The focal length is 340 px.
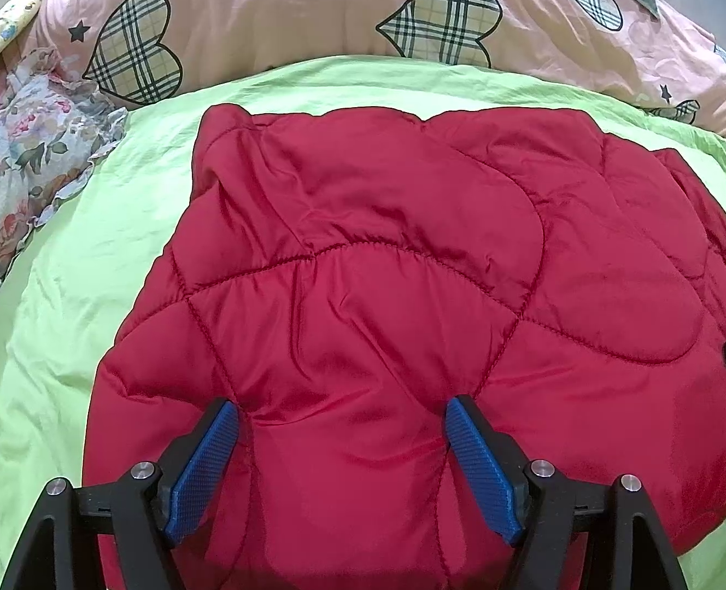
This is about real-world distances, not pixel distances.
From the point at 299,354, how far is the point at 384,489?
56 millimetres

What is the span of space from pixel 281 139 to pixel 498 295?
0.485 ft

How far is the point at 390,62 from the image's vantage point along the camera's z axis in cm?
40.1

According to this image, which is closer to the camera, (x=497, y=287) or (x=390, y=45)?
(x=497, y=287)

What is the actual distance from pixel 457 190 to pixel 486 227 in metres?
0.03

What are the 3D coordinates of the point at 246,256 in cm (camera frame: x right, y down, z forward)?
(-5.0, -1.7, 13.9)

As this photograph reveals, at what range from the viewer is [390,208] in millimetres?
151

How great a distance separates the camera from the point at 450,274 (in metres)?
0.14

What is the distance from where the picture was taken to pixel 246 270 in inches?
5.38

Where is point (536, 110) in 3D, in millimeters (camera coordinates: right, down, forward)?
(128, -135, 196)

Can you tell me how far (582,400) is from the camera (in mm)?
101

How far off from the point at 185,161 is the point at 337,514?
1.296 ft

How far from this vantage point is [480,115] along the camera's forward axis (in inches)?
7.92

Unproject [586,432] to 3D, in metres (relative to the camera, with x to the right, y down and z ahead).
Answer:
(0.081, 0.047, 0.094)

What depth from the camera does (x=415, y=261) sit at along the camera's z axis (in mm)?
140

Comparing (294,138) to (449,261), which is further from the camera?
(294,138)

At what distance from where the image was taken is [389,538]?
0.281 ft

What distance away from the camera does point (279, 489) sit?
0.316 feet

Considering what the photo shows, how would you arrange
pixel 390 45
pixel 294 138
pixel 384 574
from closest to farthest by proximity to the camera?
1. pixel 384 574
2. pixel 294 138
3. pixel 390 45

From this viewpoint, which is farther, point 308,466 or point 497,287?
point 497,287

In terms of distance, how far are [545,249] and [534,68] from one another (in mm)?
485

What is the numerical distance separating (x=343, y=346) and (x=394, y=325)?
2.1 centimetres

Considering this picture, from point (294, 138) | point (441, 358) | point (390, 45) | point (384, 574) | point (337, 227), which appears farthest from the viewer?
point (390, 45)
